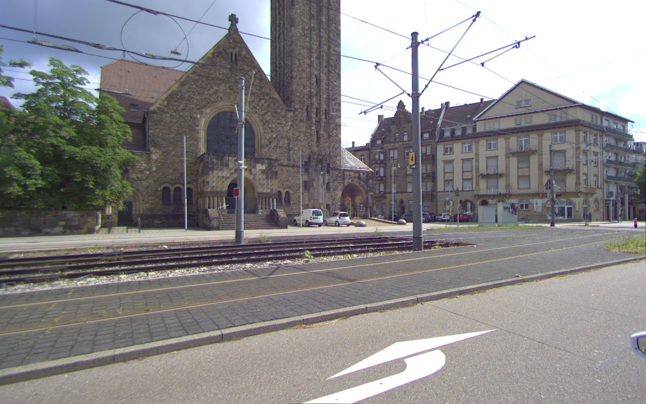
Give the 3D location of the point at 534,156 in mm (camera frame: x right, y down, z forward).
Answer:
(36435, -8103, 57816)

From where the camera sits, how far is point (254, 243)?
14.9m

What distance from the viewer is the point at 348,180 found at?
153 ft

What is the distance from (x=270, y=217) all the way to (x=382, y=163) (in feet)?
150

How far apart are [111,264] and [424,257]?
890 centimetres

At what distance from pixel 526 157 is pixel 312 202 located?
137 ft

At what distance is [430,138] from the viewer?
67708 mm

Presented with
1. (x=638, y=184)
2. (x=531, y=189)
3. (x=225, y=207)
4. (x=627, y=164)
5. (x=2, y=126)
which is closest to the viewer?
(x=2, y=126)

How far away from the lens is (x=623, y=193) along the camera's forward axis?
6546 cm

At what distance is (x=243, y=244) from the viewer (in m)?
14.6

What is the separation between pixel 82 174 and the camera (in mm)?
23029

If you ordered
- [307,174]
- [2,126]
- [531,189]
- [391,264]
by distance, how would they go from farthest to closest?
[531,189]
[307,174]
[2,126]
[391,264]

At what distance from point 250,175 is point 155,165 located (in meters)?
9.08

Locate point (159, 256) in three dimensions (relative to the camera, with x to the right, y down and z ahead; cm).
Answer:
(-567, 169, 1132)

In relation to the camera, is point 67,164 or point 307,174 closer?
point 67,164

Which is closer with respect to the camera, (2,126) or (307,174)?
(2,126)

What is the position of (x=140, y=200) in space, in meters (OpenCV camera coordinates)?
(-17.47, -0.33, 31.28)

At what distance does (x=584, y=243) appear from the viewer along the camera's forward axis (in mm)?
12569

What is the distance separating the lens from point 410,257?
936cm

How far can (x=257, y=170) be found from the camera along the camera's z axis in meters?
33.5

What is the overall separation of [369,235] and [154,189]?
23519 mm

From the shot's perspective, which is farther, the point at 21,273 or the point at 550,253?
the point at 550,253

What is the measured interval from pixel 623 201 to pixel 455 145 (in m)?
34.9
